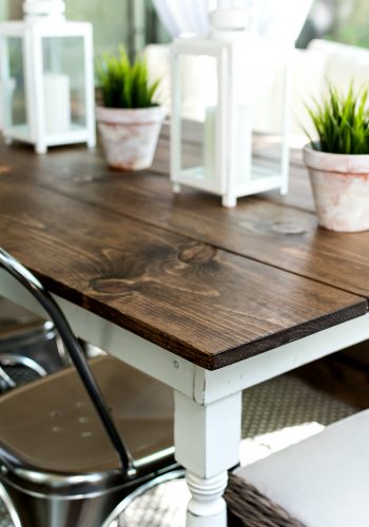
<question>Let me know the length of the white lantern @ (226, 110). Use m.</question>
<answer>0.30 m</answer>
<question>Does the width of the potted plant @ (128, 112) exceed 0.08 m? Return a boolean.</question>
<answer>true</answer>
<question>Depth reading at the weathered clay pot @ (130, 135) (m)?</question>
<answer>2.18 m</answer>
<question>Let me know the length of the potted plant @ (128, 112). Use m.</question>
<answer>0.21 m</answer>
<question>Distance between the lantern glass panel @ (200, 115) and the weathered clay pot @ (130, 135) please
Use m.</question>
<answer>0.13 m</answer>
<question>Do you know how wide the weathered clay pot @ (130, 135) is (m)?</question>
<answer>0.11 m</answer>
